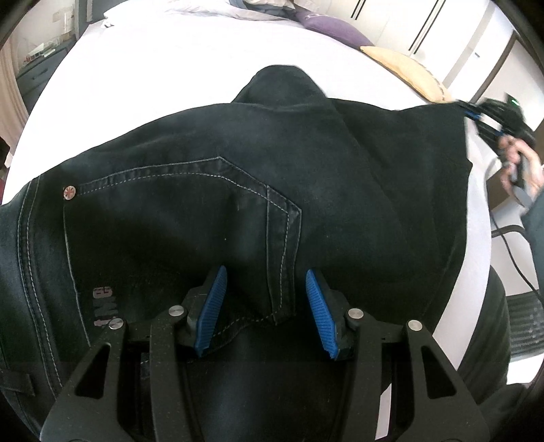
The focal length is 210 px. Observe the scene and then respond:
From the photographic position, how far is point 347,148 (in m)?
0.15

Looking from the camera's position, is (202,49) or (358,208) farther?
(202,49)

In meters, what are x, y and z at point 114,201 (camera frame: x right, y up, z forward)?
(-0.107, 0.016, 0.123)

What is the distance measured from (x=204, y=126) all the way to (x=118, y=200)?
0.09 meters

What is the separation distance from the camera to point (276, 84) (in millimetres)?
181

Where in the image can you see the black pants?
(238, 170)

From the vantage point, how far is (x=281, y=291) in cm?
12.9

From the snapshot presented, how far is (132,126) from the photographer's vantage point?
0.28m

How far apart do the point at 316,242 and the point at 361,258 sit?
36 millimetres

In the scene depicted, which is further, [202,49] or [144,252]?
[202,49]

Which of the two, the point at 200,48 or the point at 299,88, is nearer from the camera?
the point at 299,88

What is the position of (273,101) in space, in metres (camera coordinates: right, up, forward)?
(0.009, 0.114, 0.174)

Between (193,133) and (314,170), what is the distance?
0.319ft

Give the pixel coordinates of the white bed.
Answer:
(153,85)

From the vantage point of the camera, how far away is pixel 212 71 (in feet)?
1.31

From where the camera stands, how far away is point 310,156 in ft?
0.49

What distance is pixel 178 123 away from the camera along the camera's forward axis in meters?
0.15

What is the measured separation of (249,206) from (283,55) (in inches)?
25.94

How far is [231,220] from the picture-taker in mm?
135
